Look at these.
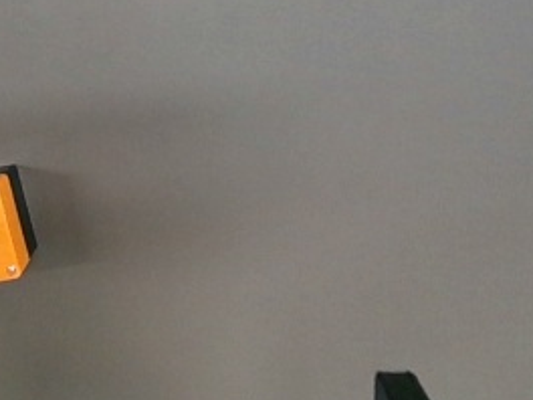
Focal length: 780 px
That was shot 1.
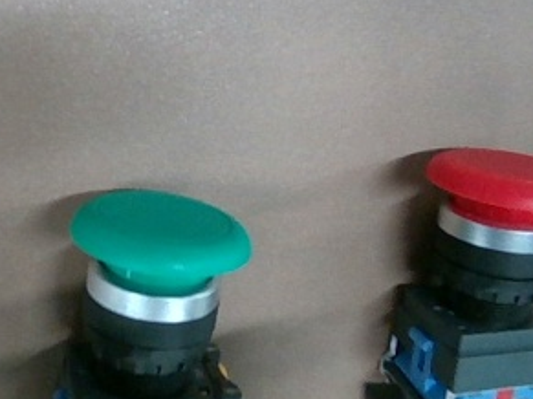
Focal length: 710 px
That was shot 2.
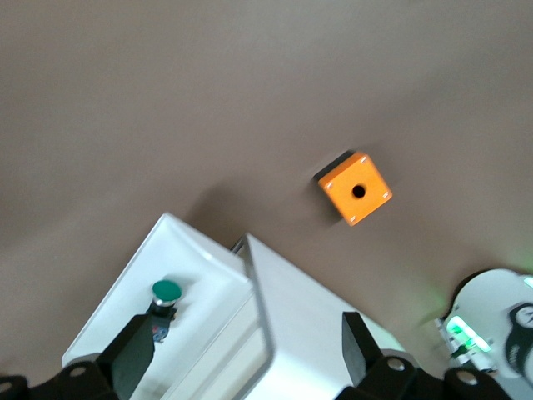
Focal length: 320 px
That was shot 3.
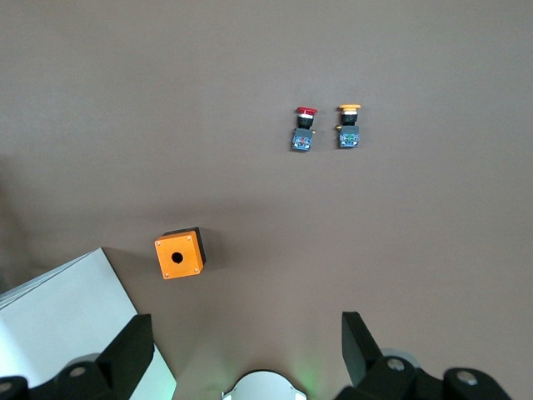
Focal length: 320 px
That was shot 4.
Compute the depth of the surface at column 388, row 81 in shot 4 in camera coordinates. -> approximately 59.5cm
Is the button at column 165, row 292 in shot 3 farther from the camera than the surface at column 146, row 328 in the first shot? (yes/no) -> no
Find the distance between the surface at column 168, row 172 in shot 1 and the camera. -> approximately 65.1cm
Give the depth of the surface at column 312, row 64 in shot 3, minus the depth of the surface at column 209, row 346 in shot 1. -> -24.7cm
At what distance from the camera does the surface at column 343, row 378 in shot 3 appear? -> approximately 28.9cm
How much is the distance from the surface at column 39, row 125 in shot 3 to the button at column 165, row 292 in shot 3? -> approximately 28.5cm
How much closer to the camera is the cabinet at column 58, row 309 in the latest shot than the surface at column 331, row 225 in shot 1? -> 18.9cm
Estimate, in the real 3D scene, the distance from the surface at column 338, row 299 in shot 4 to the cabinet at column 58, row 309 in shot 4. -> approximately 50.8cm
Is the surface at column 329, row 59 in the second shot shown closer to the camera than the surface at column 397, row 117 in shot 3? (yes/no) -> yes
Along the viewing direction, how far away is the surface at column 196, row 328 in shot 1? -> approximately 69.6cm
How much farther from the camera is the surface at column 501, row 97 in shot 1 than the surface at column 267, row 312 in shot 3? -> 35.2cm
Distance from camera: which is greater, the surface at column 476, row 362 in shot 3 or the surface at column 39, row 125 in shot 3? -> the surface at column 476, row 362 in shot 3
